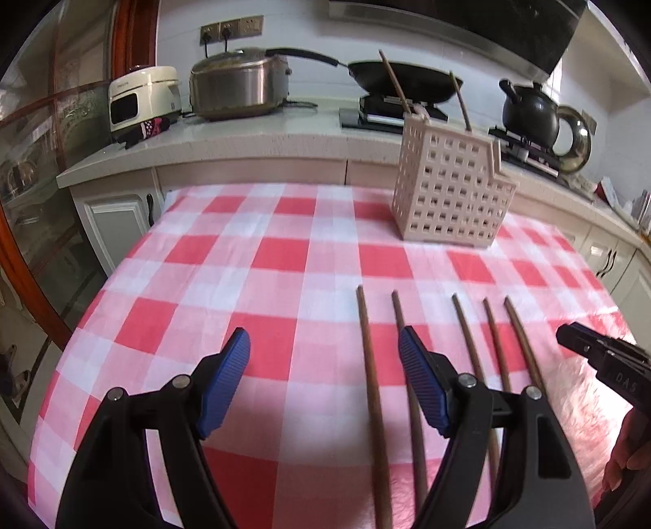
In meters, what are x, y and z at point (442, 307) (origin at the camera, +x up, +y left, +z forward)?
(-0.038, -0.113, 0.220)

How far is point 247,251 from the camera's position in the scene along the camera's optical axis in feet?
0.886

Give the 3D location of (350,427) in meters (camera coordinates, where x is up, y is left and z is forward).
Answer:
(-0.103, -0.016, 0.137)

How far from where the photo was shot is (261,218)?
32.9 centimetres

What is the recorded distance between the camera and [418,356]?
3.67 inches

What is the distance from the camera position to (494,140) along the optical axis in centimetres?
26.4

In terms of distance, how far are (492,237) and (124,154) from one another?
2.202 feet

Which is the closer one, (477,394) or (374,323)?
(477,394)

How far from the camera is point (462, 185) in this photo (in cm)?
24.5

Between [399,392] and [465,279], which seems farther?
[465,279]

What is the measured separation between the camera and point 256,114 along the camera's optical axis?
1.773ft

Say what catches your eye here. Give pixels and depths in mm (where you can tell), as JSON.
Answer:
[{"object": "black kettle", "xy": [529, 114]}, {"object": "red-and-white checked tablecloth", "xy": [276, 252], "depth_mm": 271}, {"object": "wok", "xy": [407, 81], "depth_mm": 436}, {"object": "kitchen counter", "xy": [252, 134], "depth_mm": 348}, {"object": "white perforated utensil basket", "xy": [449, 189], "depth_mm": 254}, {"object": "steel pot", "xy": [240, 87], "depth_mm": 460}]

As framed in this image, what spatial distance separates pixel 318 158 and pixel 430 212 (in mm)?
208

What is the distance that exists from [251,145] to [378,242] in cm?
25.3

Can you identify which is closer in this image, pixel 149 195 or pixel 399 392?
pixel 399 392

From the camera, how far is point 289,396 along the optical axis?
6.01 inches

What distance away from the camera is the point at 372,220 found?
0.337m

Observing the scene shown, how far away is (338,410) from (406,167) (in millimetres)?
268
